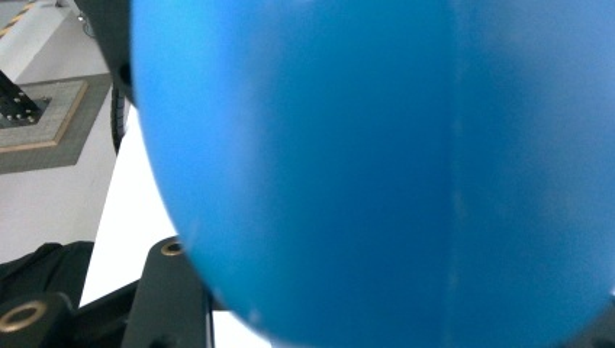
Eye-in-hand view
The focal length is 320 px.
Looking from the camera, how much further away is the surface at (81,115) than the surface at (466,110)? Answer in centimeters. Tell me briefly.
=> My estimate is 130.7 centimetres.
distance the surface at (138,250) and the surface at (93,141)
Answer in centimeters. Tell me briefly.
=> About 126.7 centimetres, straight-line.
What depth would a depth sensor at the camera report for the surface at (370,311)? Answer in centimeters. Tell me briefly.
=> Its depth is about 5.6 centimetres.
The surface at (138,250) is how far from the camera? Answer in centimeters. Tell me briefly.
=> About 22.6 centimetres.
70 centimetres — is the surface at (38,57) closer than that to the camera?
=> No.
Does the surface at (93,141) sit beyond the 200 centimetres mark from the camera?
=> No.
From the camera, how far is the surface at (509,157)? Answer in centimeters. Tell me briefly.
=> Its depth is about 4.6 centimetres.
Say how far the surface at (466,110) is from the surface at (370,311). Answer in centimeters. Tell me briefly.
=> Roughly 3.7 centimetres in a straight line.
